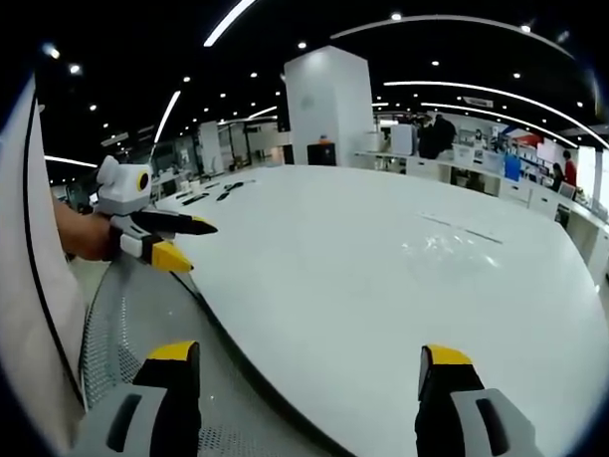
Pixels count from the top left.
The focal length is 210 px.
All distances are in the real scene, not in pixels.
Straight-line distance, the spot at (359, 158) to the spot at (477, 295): 324.7 centimetres.
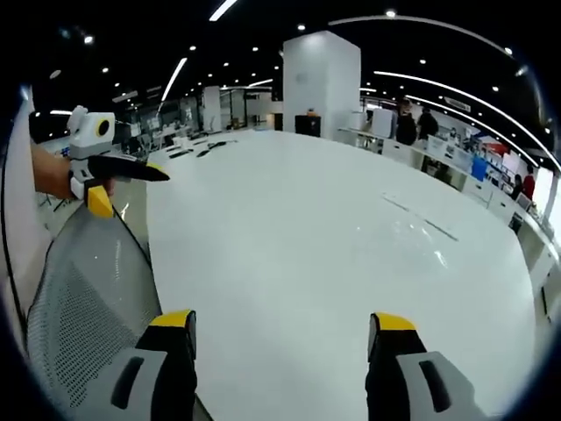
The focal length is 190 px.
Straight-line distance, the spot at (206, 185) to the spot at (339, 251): 43.8 centimetres.
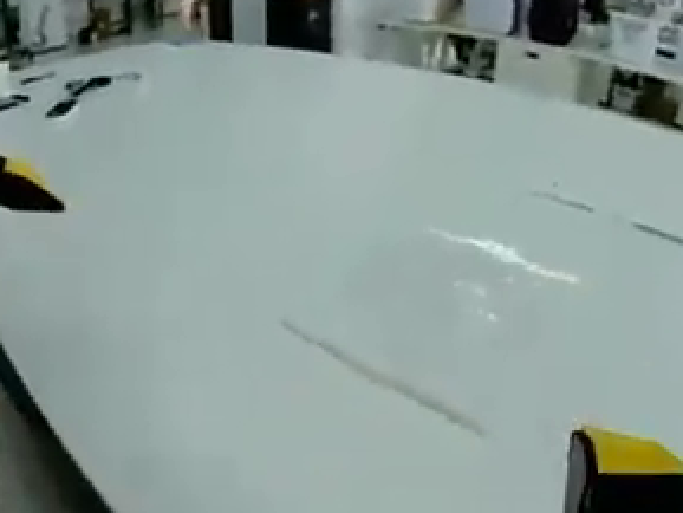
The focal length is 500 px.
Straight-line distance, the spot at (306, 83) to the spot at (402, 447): 95.5 centimetres.
